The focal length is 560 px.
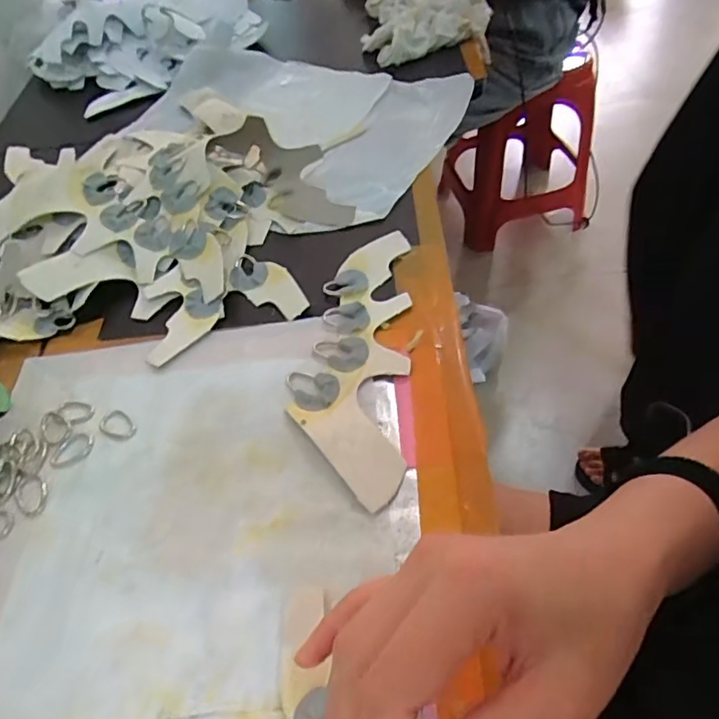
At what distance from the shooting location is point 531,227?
1.53 metres

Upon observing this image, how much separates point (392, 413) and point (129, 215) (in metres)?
0.30

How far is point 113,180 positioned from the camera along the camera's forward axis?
20.18 inches

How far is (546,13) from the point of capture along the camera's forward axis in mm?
1212

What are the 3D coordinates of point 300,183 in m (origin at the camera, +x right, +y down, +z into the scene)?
(-0.053, -0.161, 0.512)

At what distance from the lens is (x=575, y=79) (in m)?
1.46

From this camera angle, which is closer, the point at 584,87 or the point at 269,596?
the point at 269,596

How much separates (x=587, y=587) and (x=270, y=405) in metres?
0.24

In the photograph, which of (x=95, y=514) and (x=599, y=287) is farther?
(x=599, y=287)

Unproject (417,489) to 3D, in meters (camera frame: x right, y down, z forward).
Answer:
(0.035, 0.079, 0.343)

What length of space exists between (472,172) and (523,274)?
420 mm

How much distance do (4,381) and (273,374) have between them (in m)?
0.23

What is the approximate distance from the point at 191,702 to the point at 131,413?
0.631 ft

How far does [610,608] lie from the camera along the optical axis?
0.19 m

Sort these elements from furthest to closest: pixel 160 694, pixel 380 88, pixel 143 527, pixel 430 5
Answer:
pixel 430 5 > pixel 380 88 > pixel 143 527 > pixel 160 694

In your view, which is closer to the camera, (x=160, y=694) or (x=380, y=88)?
(x=160, y=694)

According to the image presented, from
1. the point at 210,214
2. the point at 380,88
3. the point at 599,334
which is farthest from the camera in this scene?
the point at 599,334

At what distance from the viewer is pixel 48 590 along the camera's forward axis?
0.32 metres

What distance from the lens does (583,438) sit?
48.88 inches

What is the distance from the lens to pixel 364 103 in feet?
2.25

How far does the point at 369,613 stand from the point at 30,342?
386 mm

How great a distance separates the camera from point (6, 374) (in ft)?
1.49

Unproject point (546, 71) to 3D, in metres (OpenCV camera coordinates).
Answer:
(0.431, -0.662, 1.290)
